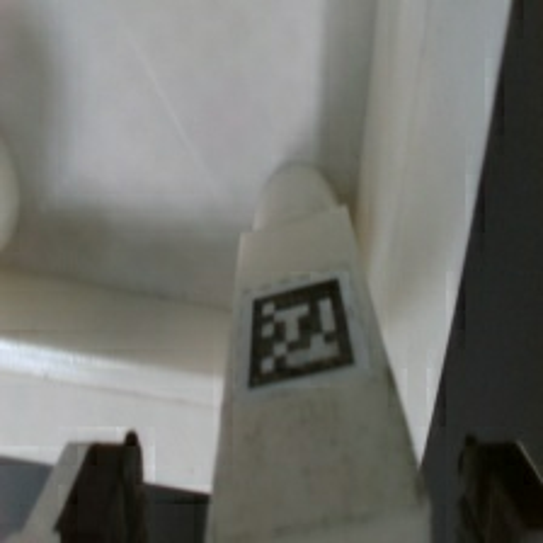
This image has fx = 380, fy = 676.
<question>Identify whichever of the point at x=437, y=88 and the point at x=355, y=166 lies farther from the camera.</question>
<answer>The point at x=355, y=166.</answer>
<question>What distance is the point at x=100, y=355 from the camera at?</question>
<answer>About 124 millimetres.</answer>
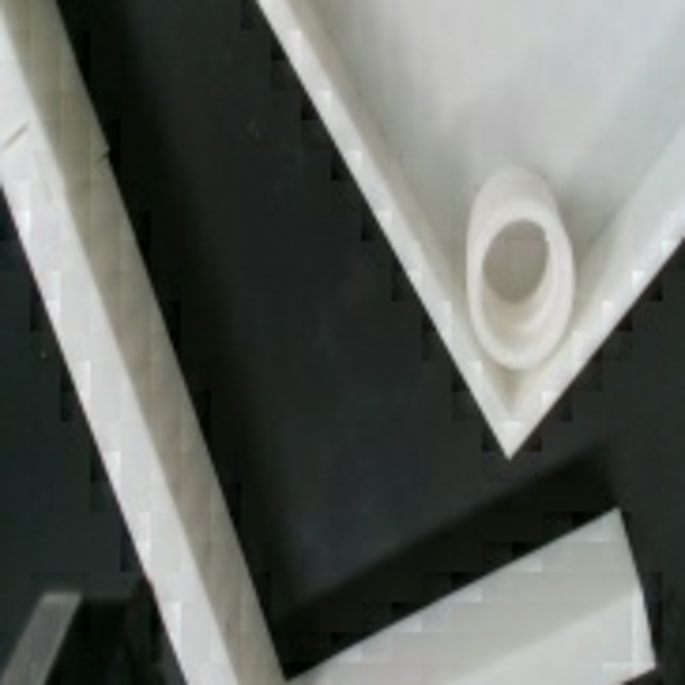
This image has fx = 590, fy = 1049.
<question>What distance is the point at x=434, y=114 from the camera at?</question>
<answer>About 203 millimetres.</answer>
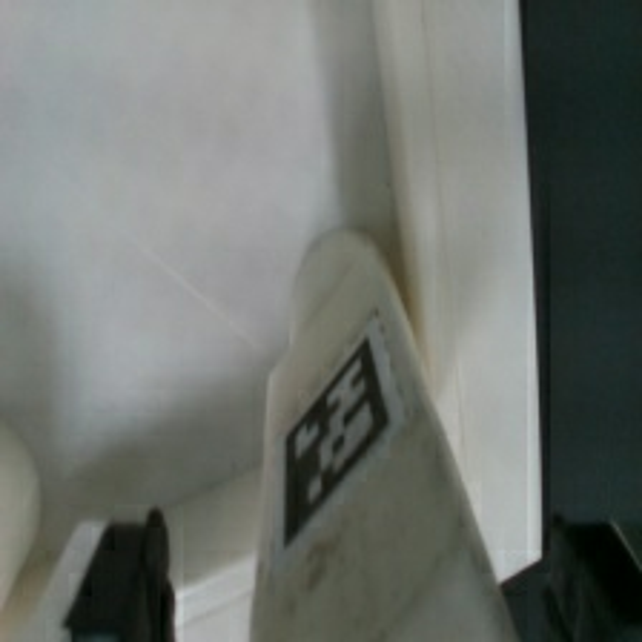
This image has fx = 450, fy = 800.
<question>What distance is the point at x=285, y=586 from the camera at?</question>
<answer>About 68 millimetres.</answer>
